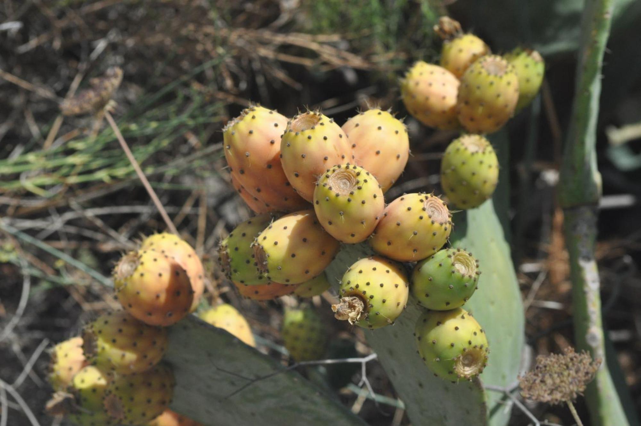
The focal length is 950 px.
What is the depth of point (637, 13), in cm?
90.9
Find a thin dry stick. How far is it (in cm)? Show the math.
Position in the image: (140, 174)
Endpoints: (104, 111), (176, 234)
Apparent span = sqrt((176 - 104)^2 + (234 - 111)^2) = 143 px
True span ≈ 11.3 cm
Distance from the camera = focal length * true span / apparent span = 950 * 11.3 / 143 = 75.1 cm
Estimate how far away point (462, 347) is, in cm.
57.0
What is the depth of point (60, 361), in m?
0.712
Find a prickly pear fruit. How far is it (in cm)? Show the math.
Position in the image: (259, 157)
Endpoints: (243, 110), (278, 209)
Apparent span = sqrt((278 - 243)^2 + (209 - 110)^2) = 105 px
True span ≈ 6.6 cm
Distance from the camera = focal length * true span / apparent span = 950 * 6.6 / 105 = 59.7 cm
